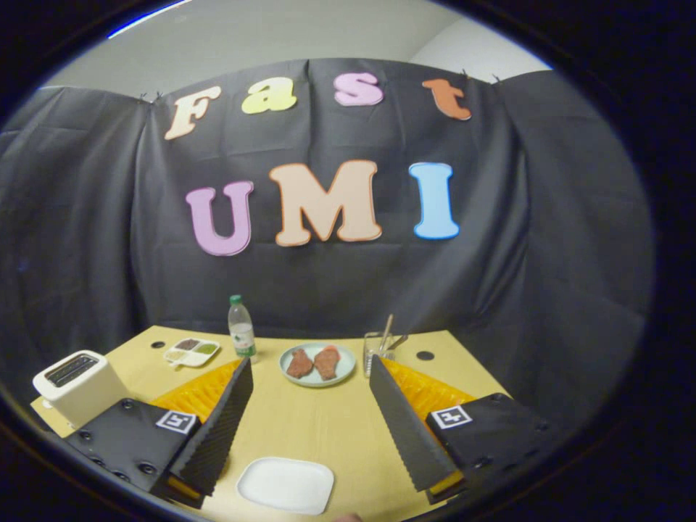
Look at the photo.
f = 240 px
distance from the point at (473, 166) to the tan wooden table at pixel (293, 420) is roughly 41 in
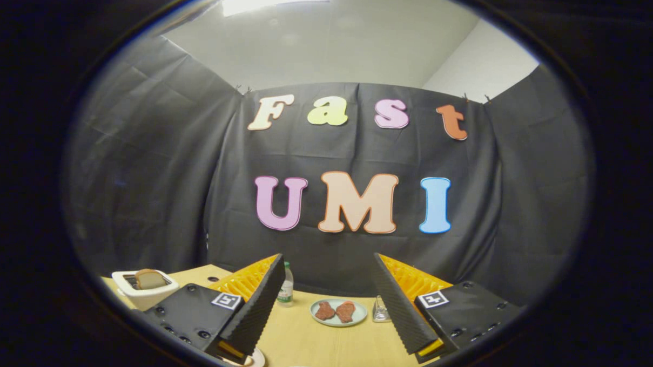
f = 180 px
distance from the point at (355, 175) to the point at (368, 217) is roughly 9 in
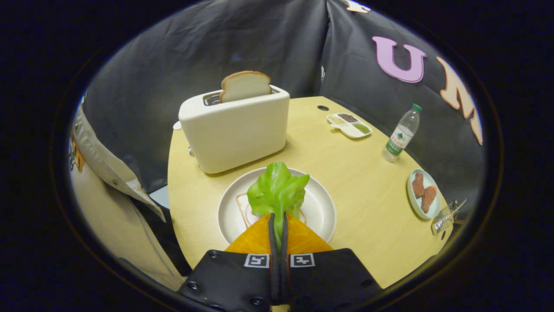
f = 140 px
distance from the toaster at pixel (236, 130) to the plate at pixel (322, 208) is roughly 9 in
